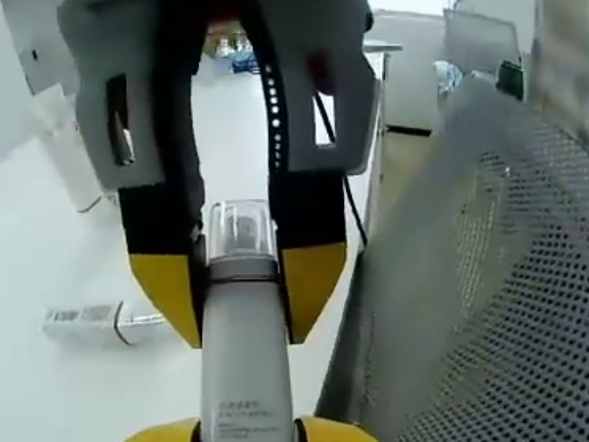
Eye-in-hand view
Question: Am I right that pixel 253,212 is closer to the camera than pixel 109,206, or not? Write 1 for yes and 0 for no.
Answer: 1

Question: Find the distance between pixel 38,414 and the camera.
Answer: 0.168m

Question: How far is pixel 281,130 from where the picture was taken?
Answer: 0.091m

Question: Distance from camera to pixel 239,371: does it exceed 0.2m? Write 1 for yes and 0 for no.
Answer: 0

